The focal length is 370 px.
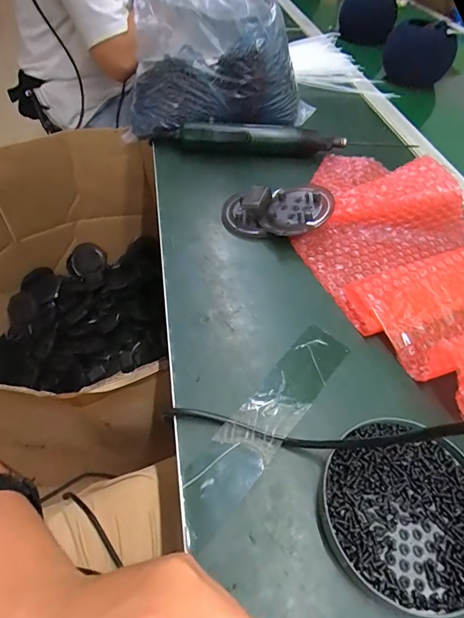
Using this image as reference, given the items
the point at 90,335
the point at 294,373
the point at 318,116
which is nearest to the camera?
the point at 294,373

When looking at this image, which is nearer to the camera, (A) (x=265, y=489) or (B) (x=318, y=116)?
(A) (x=265, y=489)

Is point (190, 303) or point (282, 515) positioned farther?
point (190, 303)

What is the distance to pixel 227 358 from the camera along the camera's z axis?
1.123ft

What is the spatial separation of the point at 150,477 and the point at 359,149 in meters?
0.523

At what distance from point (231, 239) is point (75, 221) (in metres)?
0.613

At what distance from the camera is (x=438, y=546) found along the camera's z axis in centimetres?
24.6

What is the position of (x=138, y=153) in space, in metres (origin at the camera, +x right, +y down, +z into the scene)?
(-0.198, -0.330, 0.782)

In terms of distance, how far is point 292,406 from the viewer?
314 millimetres

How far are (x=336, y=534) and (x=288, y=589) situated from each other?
45mm

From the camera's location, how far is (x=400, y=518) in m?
0.256

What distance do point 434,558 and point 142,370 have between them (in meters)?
0.318

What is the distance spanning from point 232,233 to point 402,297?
0.205 metres

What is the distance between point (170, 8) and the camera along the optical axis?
0.500 metres

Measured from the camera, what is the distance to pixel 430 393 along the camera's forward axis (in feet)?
1.087

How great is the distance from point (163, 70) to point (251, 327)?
0.395 m

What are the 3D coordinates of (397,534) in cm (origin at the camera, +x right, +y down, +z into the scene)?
(10.9, 14.8, 25.1)

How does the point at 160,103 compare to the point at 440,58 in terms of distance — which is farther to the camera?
the point at 440,58

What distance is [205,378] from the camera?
33.0 cm

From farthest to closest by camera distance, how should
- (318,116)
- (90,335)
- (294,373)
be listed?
(90,335), (318,116), (294,373)

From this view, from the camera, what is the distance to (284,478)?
28.2 centimetres

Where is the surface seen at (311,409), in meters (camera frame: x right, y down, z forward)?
(0.066, 0.083, 0.314)

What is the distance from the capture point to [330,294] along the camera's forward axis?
0.386m
